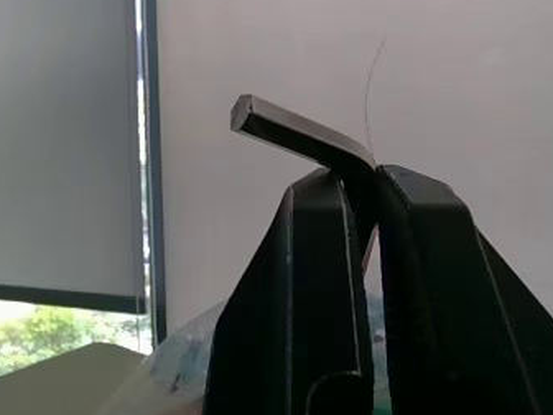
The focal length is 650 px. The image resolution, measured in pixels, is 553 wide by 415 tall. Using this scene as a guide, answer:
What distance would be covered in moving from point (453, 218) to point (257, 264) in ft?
0.08

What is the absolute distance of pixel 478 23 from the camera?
620mm

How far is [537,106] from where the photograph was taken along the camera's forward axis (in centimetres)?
60.6

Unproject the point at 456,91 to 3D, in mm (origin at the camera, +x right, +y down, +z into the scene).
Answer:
(178, -115, 640)

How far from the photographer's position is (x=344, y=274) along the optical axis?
0.07m

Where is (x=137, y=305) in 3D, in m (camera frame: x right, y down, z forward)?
(-0.184, 0.129, 0.878)

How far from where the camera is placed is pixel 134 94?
2.707ft

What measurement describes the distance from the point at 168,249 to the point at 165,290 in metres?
0.05

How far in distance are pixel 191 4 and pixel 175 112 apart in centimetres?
13.1

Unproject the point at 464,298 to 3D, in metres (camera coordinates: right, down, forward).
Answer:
(0.019, 0.009, 0.067)

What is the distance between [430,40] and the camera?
2.113ft

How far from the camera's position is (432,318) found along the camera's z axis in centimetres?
6.6

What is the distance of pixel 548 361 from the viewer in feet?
0.21

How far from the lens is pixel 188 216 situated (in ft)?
2.65

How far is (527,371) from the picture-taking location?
6.3 cm
